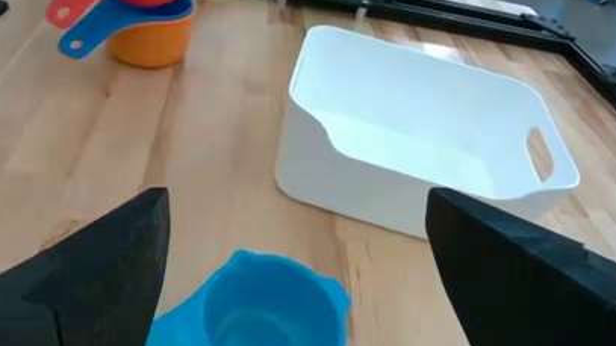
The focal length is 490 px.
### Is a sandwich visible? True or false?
false

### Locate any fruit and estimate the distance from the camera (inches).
The camera can't see the fruit from here.

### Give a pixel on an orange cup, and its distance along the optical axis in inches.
(156, 40), 17.3 inches

